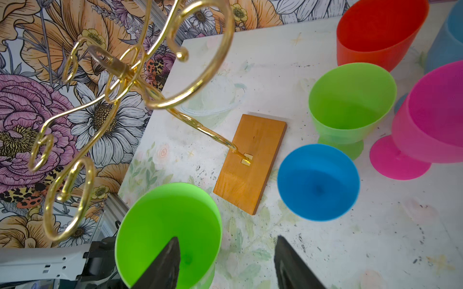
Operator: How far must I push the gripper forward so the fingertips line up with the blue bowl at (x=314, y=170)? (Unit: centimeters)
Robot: 14.5 centimeters
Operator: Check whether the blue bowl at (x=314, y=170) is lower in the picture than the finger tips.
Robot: no
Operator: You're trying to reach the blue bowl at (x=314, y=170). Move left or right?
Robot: right
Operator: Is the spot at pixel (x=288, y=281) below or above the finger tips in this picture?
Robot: below
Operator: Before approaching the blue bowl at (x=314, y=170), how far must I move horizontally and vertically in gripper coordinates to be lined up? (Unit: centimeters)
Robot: right: 13.5 centimeters / down: 4.5 centimeters
